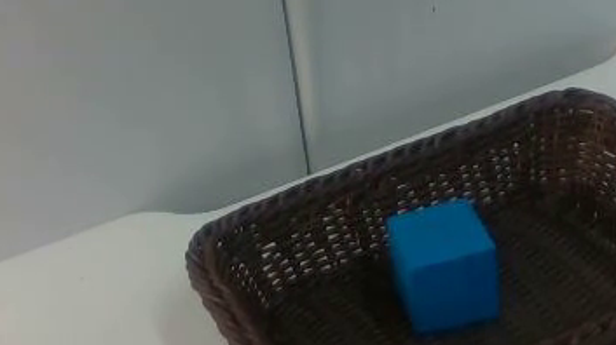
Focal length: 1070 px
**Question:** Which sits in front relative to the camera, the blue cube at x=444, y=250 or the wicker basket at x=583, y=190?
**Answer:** The blue cube

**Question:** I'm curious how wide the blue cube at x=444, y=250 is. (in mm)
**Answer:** 56 millimetres

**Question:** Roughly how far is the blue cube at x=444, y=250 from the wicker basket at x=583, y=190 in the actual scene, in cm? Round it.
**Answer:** 15 centimetres

